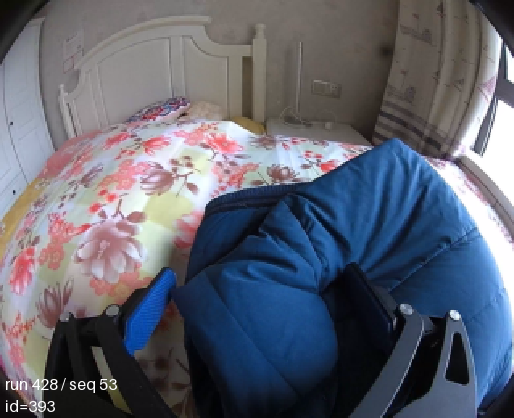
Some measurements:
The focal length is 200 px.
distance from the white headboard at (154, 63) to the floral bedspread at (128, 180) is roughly 1003 millimeters
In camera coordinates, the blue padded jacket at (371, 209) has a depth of 124 millimeters.
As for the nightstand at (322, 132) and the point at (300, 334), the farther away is the nightstand at (322, 132).
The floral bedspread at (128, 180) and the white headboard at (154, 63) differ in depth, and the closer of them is the floral bedspread.
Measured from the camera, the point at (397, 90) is 657 millimeters away.
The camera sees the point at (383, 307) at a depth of 65 millimeters.
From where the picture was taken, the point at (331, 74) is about 867 millimeters away.
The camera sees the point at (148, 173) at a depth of 248 millimeters.
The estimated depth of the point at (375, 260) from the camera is 112 millimeters.
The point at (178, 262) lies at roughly 182 millimeters from the camera.
